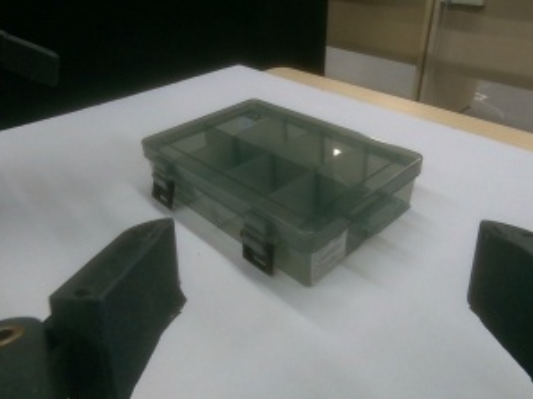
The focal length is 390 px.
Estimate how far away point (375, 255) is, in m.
0.276
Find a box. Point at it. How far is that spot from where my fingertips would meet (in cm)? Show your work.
Where the fingertips would meet: at (318, 236), depth ≈ 11.2 cm
Box: at (300, 186), depth ≈ 27.6 cm
Forward = object depth − fingertip depth = 27.6 − 11.2 = 16.4 cm
Right of the fingertips ≈ 0.0 cm
Down from the fingertips ≈ -2.6 cm
Straight-line distance = √(forward² + right² + down²) = √(16.4² + 0.0² + (-2.6)²) = 16.6 cm
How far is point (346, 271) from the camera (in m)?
0.265
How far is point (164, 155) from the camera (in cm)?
31.4
